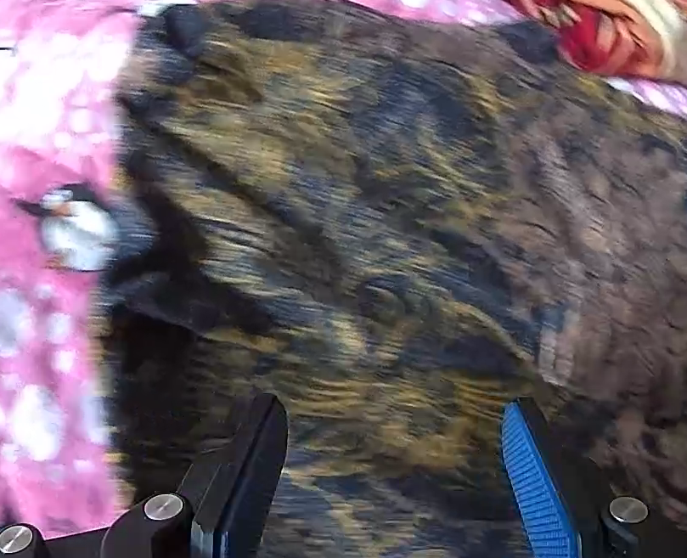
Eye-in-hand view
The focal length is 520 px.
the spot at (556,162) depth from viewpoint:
8.6 inches
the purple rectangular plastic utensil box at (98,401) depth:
Not in frame
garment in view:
Yes
